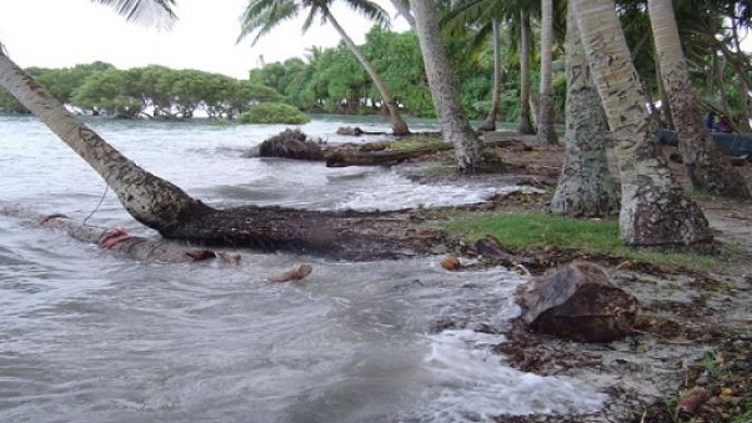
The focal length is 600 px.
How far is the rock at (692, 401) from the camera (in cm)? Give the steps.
Edge pixels: (678, 397), (707, 397)
Real size ≈ 13.9 cm
Size in the image = 707 - 678 = 29 px
Depth = focal length * real size / size in the image = 600 * 13.9 / 29 = 287.6 cm
